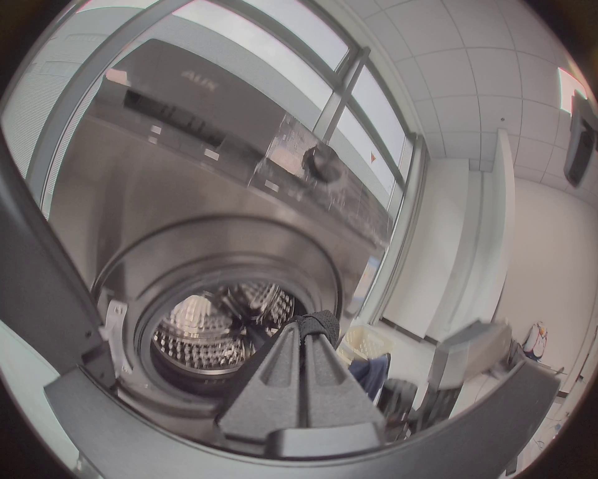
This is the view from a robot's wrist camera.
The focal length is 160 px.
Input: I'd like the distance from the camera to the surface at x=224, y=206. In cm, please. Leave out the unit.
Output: 16.5
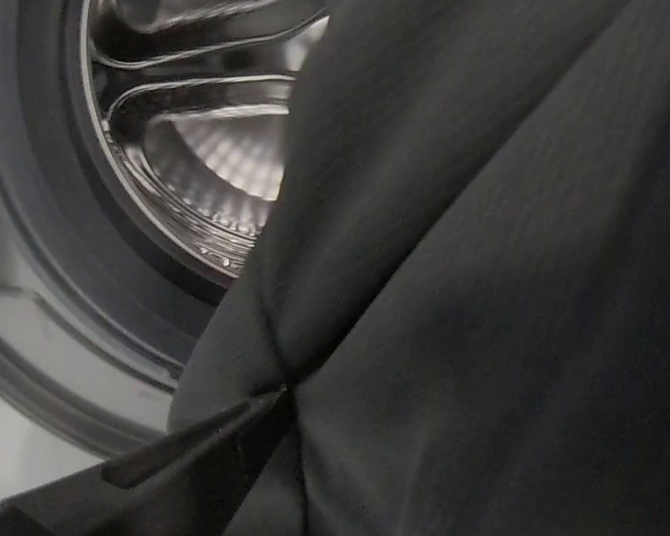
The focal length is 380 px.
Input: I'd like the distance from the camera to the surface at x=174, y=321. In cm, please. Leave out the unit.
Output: 17.0
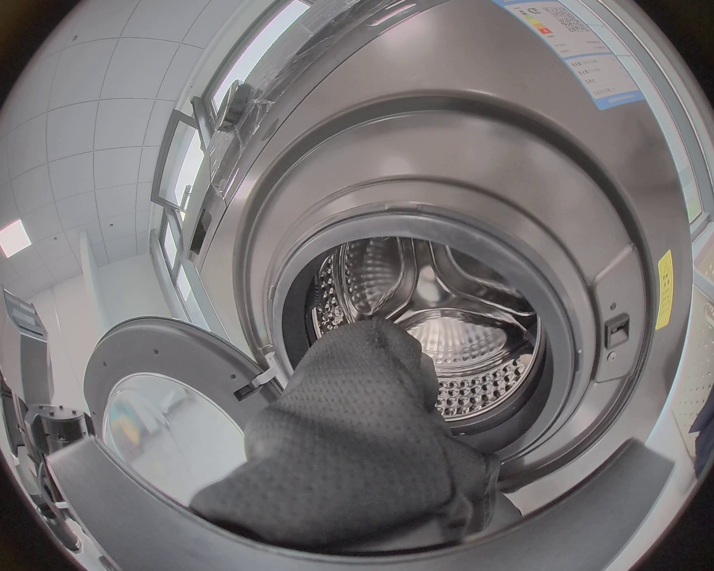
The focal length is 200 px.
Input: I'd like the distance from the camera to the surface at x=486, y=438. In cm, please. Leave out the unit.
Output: 16.6
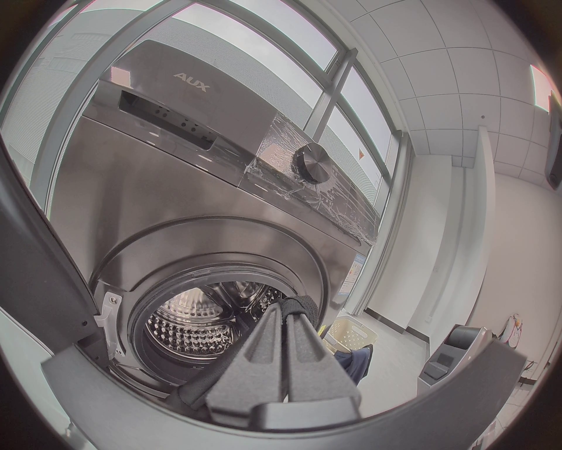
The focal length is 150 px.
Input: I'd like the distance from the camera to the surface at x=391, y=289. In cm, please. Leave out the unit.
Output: 177.1
